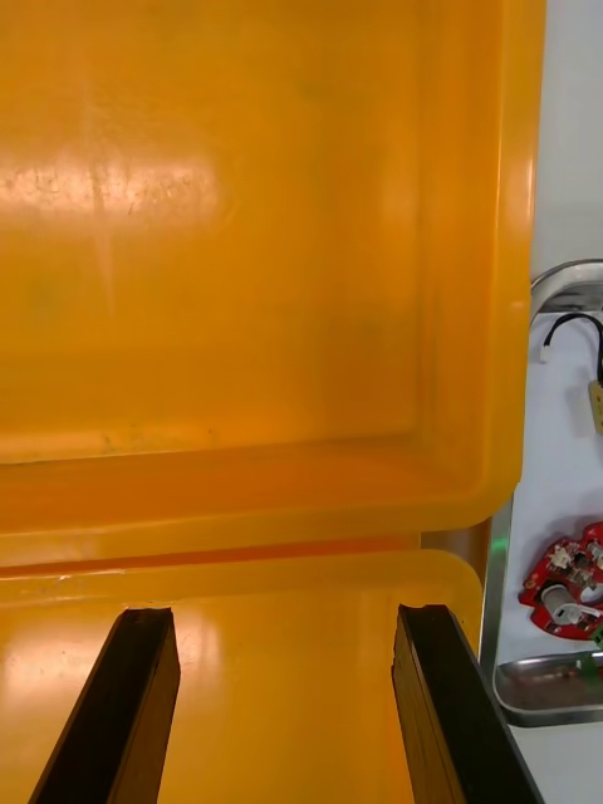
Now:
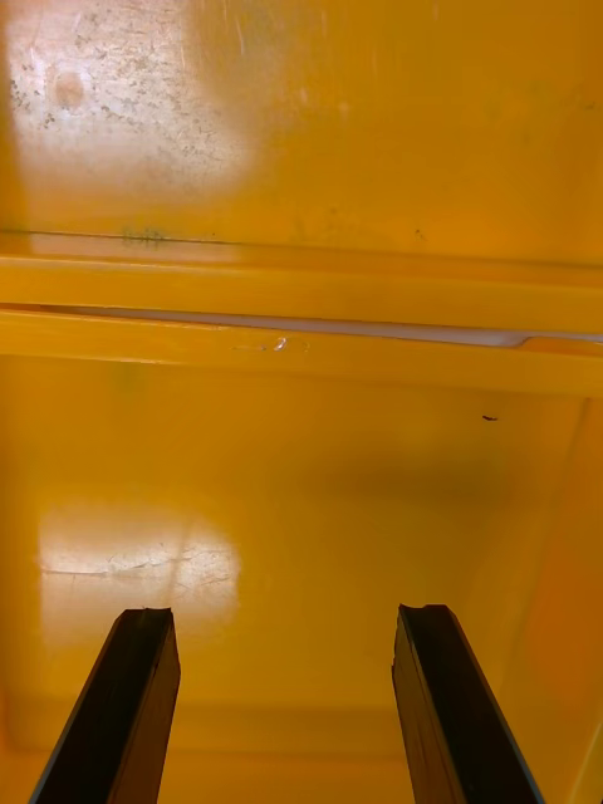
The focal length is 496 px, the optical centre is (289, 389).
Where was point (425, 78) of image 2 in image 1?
[192, 314]
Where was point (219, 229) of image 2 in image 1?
[37, 451]
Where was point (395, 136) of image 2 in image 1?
[175, 360]
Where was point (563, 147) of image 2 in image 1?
[322, 351]
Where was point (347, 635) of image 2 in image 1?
[223, 783]
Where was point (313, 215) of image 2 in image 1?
[117, 430]
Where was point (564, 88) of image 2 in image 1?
[311, 308]
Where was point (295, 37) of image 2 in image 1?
[76, 296]
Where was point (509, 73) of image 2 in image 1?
[262, 302]
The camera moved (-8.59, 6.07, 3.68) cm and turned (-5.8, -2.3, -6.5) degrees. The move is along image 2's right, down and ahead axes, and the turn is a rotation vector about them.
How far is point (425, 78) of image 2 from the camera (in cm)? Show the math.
Same point in image 1: (192, 314)
Lens distortion: small
With the camera's turn undone = (192, 314) rotated by (5.8, 2.3, 6.5) degrees = (223, 253)
Shift in x = 223 - 425 = -202 px
Pixels from centre = 223 - 289 = -66 px
Depth = (focal length * move right - pixels from centre * move ahead) / shift = (496 * (-8.59) - (-66) * 3.68) / (-202) = (-4260.64 - (-242.88)) / (-202) = -4017.76 / (-202) = 19.9 cm
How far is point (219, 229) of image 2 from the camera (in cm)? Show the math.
Same point in image 1: (37, 451)
Lens distortion: small
With the camera's turn undone = (37, 451) rotated by (5.8, 2.3, 6.5) degrees = (60, 373)
Shift in x = 60 - 219 = -159 px
Pixels from centre = 60 - 289 = -229 px
Depth = (focal length * move right - pixels from centre * move ahead) / shift = (496 * (-8.59) - (-229) * 3.68) / (-159) = (-4260.64 - (-842.72)) / (-159) = -3417.92 / (-159) = 21.5 cm
